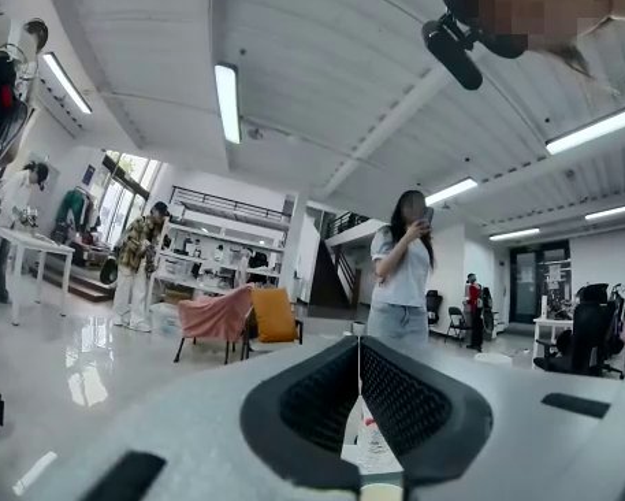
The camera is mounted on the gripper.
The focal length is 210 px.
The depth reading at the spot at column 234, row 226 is 27.7 ft.
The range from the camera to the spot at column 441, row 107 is 5.3 ft.
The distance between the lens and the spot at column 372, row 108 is 6.4 ft.
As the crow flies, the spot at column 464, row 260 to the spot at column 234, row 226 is 26.7 ft.
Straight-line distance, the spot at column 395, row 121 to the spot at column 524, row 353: 14.5 ft.
